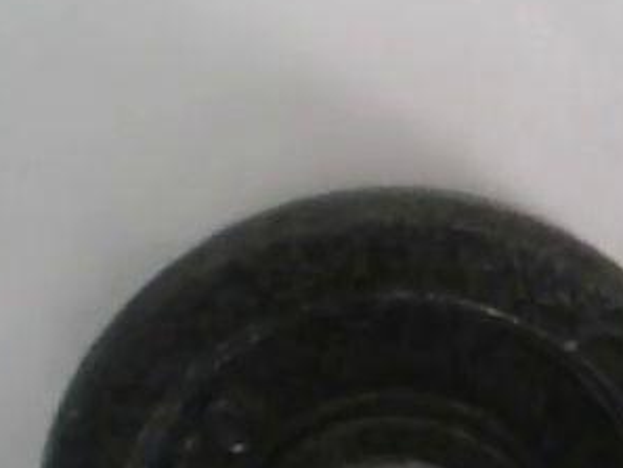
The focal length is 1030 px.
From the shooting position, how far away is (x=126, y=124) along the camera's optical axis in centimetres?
13.6

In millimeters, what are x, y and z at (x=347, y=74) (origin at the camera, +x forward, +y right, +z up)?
(132, 5, 20)

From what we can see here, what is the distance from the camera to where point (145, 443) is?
126mm

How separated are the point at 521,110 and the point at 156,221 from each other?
0.05 m

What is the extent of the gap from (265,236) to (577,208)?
0.136 ft

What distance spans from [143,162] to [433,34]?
0.04m

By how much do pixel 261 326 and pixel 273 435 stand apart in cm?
1.4

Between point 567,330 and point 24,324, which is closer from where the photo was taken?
point 567,330

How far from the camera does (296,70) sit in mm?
132

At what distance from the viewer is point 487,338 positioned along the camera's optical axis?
121mm

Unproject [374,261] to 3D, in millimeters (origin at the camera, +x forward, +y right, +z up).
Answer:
(119, 7, -3)

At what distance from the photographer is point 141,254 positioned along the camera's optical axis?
13.8cm

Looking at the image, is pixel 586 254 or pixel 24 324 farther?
pixel 24 324

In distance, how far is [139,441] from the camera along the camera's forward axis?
0.12 metres

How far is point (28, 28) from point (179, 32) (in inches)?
0.73

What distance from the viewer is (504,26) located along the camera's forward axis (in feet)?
0.42

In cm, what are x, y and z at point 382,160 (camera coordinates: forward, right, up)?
(13.3, 0.9, 0.9)

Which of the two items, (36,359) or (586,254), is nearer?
(586,254)

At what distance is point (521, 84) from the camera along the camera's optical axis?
0.13 metres

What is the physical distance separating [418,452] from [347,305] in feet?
0.07

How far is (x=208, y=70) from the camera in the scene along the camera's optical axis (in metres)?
0.13
